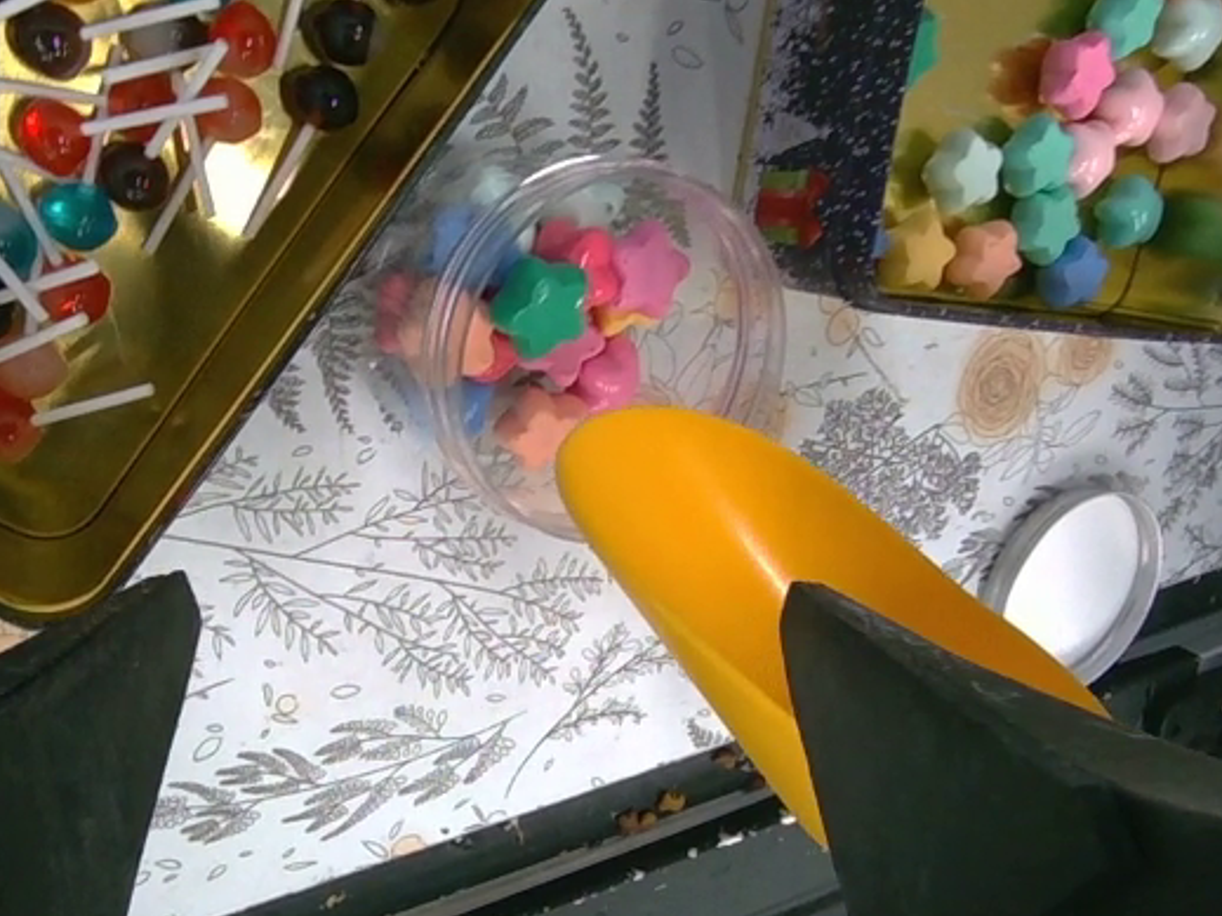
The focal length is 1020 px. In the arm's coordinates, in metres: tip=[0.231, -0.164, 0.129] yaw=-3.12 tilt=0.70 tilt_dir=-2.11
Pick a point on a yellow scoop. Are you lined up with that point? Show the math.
Yellow scoop: at (714, 523)
Where the gripper would land if it went straight down: (292, 423)
Error right in the image ≈ 0.059 m
Error up in the image ≈ -0.004 m
Image right, in the arm's axes = (cos(yaw), sin(yaw)) = (cos(-3.12), sin(-3.12)) = (-1.000, -0.022)
Image up, in the arm's axes = (-sin(yaw), cos(yaw)) = (0.022, -1.000)
Move = error right · image right + error up · image up = 0.059 · (-1.000, -0.022) + (-0.004) · (0.022, -1.000) = (-0.059, 0.003) m
New position = tip + move = (0.231, -0.164) + (-0.059, 0.003) = (0.172, -0.161) m
Distance to move = √((-0.059)² + 0.003²) = 0.059 m
Lined up (within 0.02 m)? 0.059 ≥ 0.02, so no
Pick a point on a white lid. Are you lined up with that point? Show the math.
White lid: at (1074, 573)
Where the gripper would land if it went straight down: (292, 423)
Error right in the image ≈ 0.300 m
Error up in the image ≈ -0.090 m
Image right, in the arm's axes = (cos(yaw), sin(yaw)) = (cos(-3.12), sin(-3.12)) = (-1.000, -0.022)
Image up, in the arm's axes = (-sin(yaw), cos(yaw)) = (0.022, -1.000)
Move = error right · image right + error up · image up = 0.300 · (-1.000, -0.022) + (-0.090) · (0.022, -1.000) = (-0.302, 0.083) m
New position = tip + move = (0.231, -0.164) + (-0.302, 0.083) = (-0.071, -0.081) m
Distance to move = √((-0.302)² + 0.083²) = 0.313 m
Lined up (within 0.02 m)? 0.313 ≥ 0.02, so no
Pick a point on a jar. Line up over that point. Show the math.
Jar: at (679, 347)
Where the gripper would land if it went straight down: (292, 423)
Error right in the image ≈ 0.112 m
Error up in the image ≈ 0.012 m
Image right, in the arm's axes = (cos(yaw), sin(yaw)) = (cos(-3.12), sin(-3.12)) = (-1.000, -0.022)
Image up, in the arm's axes = (-sin(yaw), cos(yaw)) = (0.022, -1.000)
Move = error right · image right + error up · image up = 0.112 · (-1.000, -0.022) + 0.012 · (0.022, -1.000) = (-0.112, -0.014) m
New position = tip + move = (0.231, -0.164) + (-0.112, -0.014) = (0.119, -0.178) m
Distance to move = √((-0.112)² + (-0.014)²) = 0.113 m
Lined up already (within 0.02 m)? 0.113 ≥ 0.02, so no
